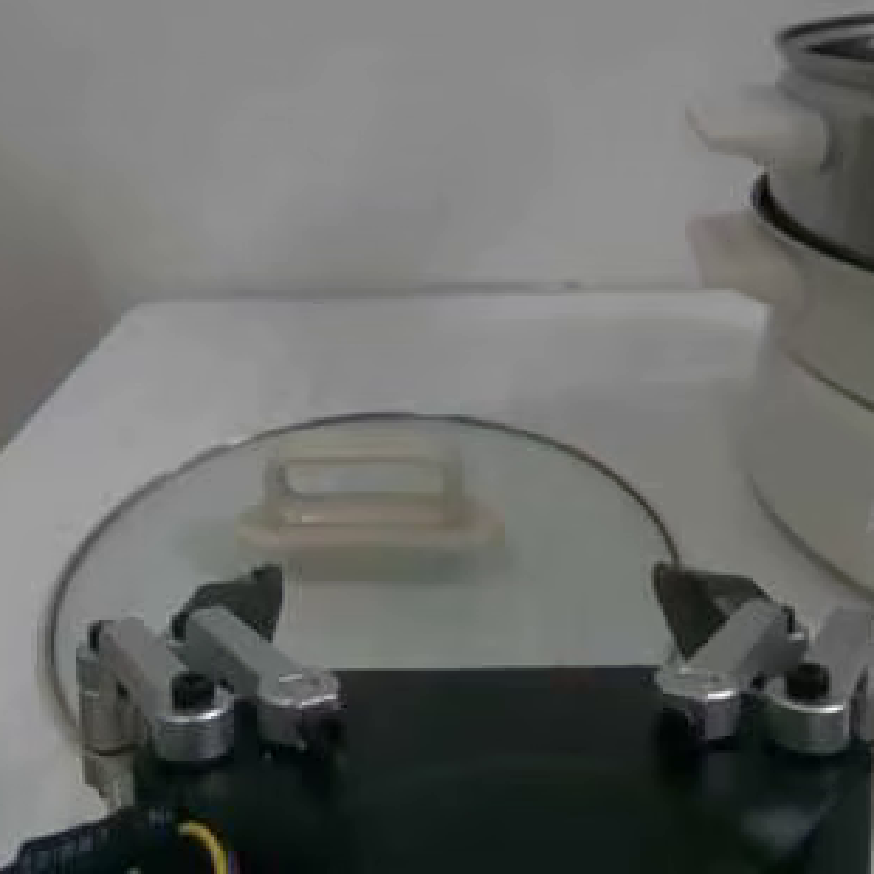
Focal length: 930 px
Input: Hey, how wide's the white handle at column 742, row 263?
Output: 3.0 centimeters
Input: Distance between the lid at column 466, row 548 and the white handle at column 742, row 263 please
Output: 18.2 centimeters
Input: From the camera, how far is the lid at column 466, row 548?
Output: 44.3 centimeters
